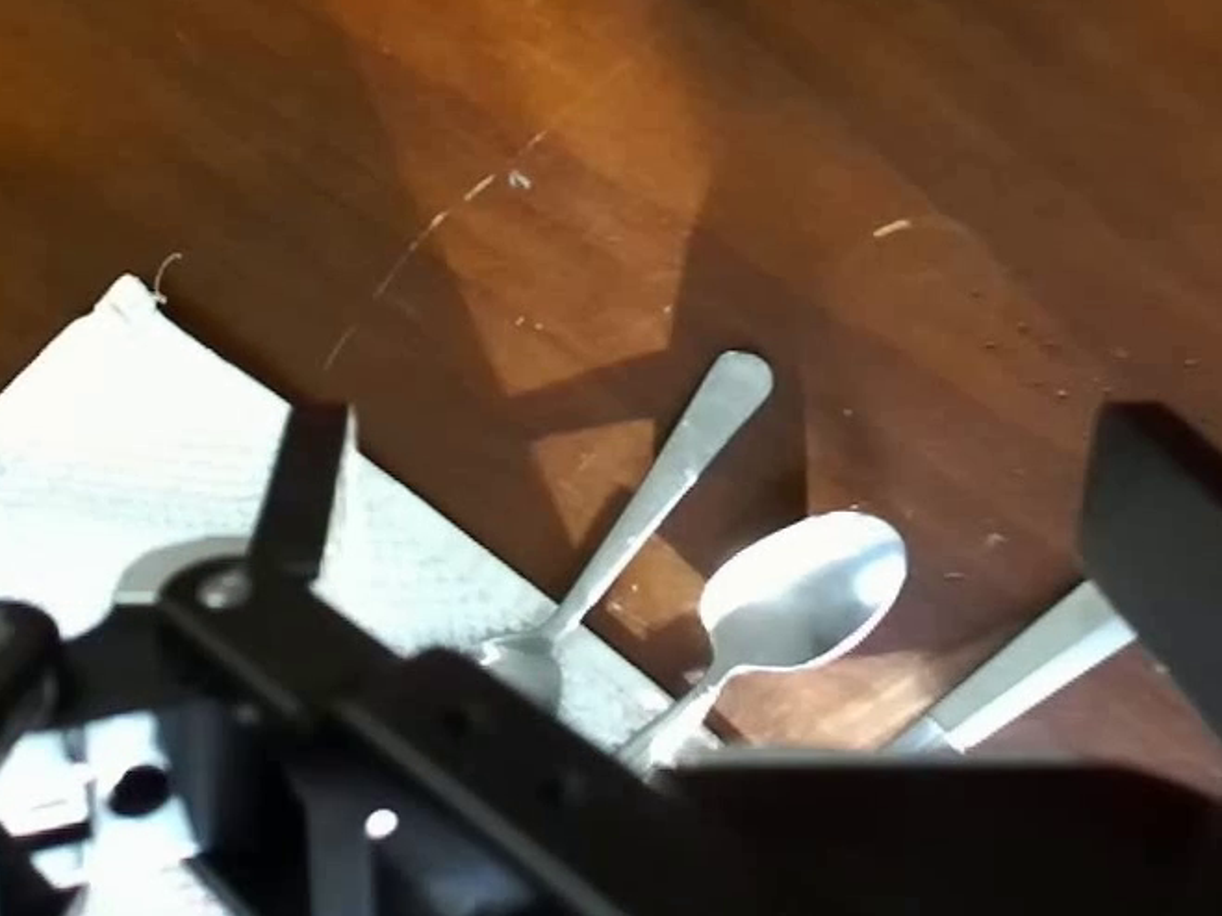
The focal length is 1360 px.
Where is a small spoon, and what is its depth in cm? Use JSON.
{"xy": [801, 592], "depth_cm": 30.6}
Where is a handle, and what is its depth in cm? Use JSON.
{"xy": [735, 388], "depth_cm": 29.3}
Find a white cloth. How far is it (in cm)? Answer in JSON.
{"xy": [110, 462], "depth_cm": 32.0}
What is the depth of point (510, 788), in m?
0.084
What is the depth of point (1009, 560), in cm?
30.1
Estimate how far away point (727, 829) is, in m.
0.079
